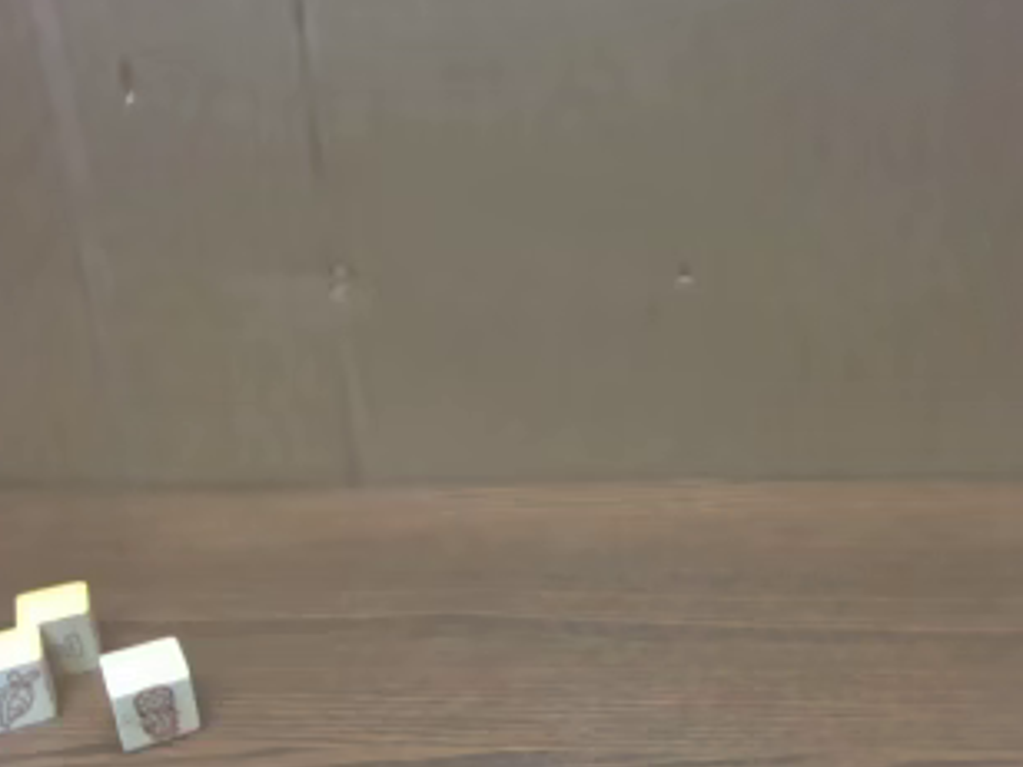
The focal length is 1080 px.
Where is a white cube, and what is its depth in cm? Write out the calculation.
Pixel: (147, 672)
Edges: (138, 645), (163, 737)
Span in pixels = √((163 − 138)² + (737 − 645)²) = 95 px
True span ≈ 3.8 cm
Distance = focal length × true span ÷ span in pixels = 1080 × 3.8 ÷ 95 = 43.2 cm
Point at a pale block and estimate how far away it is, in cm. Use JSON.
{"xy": [4, 655], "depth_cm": 43.6}
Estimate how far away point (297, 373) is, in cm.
63.1
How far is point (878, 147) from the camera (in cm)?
54.3
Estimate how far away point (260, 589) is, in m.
0.539
